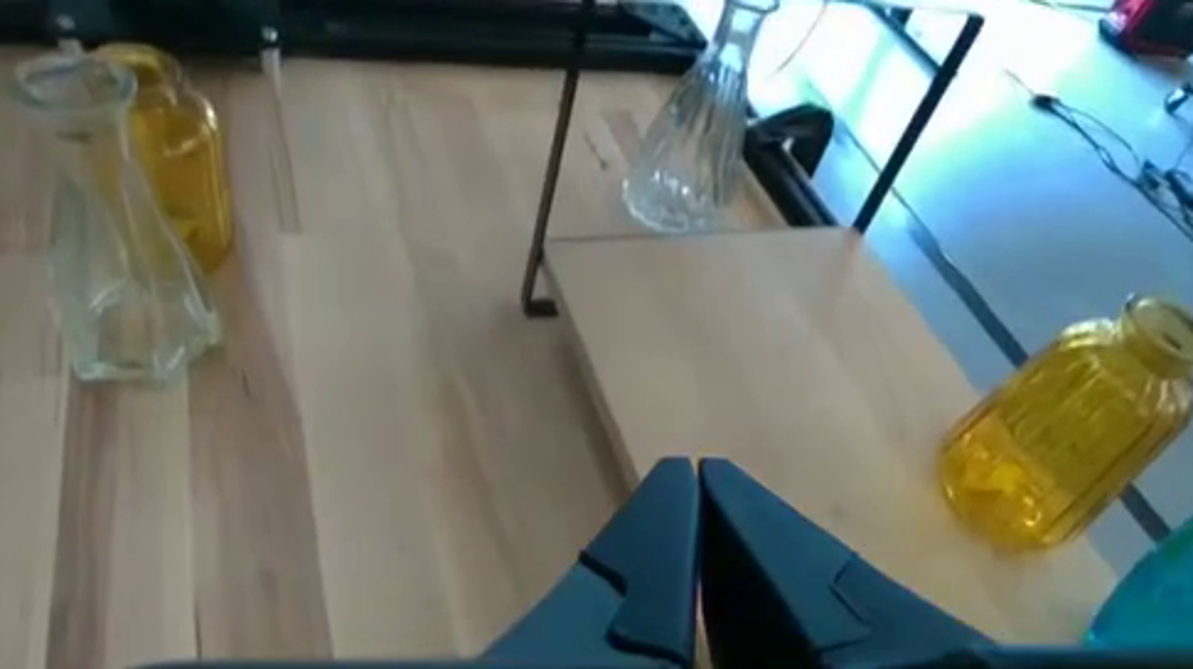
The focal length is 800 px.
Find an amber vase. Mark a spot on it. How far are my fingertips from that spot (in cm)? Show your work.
Where the fingertips would meet: at (700, 492), depth ≈ 10.9 cm
Amber vase: at (1066, 431), depth ≈ 30.8 cm
Forward = object depth - fingertip depth = 30.8 - 10.9 = 19.9 cm
Right of the fingertips ≈ 16.1 cm
Down from the fingertips ≈ 1.1 cm
Distance = √(forward² + right² + down²) = √(19.9² + 16.1² + 1.1²) = 25.6 cm
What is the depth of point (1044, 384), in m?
0.315
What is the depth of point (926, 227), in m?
2.214
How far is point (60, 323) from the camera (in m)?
0.349
